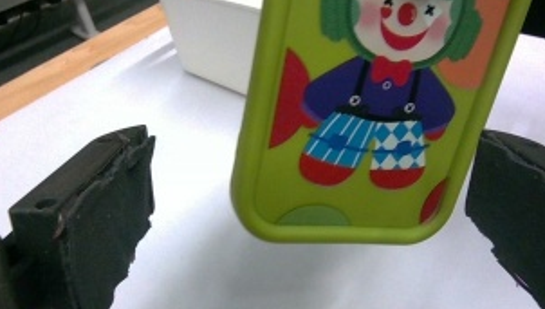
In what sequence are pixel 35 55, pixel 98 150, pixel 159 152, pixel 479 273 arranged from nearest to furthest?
pixel 98 150, pixel 479 273, pixel 159 152, pixel 35 55

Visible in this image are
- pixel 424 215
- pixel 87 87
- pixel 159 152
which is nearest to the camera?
pixel 424 215

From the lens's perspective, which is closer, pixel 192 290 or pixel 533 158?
pixel 533 158

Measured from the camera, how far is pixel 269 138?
10.8cm

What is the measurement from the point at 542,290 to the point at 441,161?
0.056m

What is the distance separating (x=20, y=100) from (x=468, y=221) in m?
0.433

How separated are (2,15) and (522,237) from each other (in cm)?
229.1

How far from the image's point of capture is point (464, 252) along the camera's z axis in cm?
23.6

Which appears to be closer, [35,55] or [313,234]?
[313,234]

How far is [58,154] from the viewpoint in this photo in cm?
31.9

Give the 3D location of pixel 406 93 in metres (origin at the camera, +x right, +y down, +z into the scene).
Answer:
(0.039, -0.018, 0.112)

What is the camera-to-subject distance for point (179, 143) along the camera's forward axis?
318mm

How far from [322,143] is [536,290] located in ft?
0.195

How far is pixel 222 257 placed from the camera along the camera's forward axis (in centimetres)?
24.4

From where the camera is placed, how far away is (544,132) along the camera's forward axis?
299 millimetres

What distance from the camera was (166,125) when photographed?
334 millimetres

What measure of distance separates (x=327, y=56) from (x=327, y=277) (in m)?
0.162

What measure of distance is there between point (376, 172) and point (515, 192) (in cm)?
4.5

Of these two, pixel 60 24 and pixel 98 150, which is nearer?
pixel 98 150

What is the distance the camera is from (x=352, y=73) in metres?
0.106

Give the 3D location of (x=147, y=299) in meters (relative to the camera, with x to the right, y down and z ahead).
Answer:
(-0.072, 0.083, 0.229)

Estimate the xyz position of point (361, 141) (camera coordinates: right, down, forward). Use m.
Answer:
(0.026, -0.004, 0.115)

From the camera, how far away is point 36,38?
5.928 ft
